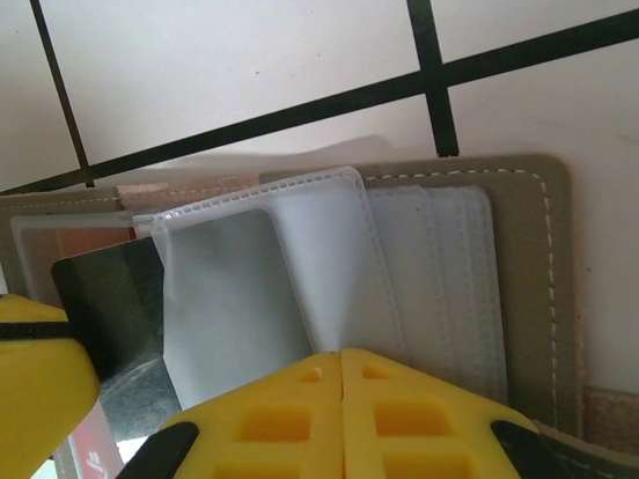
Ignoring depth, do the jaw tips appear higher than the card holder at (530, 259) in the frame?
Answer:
no
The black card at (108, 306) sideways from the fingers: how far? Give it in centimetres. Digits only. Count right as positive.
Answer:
-5.3
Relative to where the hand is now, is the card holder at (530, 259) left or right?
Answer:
right
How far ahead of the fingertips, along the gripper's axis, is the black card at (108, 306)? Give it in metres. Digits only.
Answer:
0.013
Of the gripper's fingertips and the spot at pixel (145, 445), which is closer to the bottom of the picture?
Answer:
the spot at pixel (145, 445)
